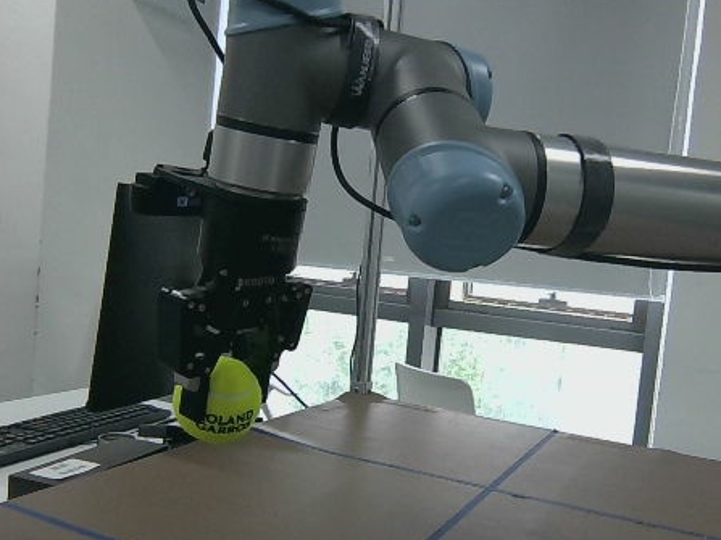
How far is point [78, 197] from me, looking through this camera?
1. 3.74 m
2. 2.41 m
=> 2
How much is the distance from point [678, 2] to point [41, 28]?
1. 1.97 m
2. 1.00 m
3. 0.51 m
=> 1
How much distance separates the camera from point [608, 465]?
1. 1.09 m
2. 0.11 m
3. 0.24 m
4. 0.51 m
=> 1
